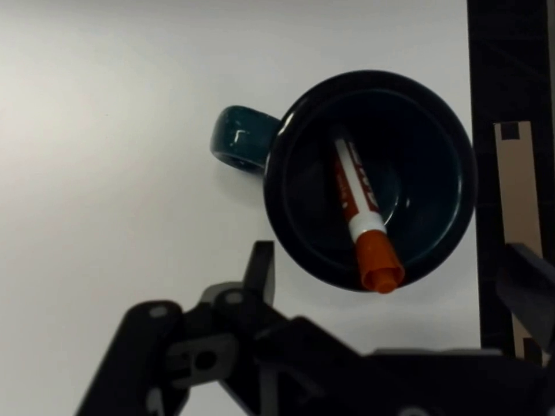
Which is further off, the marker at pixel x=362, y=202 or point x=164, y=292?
point x=164, y=292
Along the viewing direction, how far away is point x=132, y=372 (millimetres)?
around 89 millimetres
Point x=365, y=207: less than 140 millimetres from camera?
nope
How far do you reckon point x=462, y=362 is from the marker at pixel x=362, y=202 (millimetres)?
around 124 millimetres
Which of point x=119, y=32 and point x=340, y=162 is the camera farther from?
point x=119, y=32
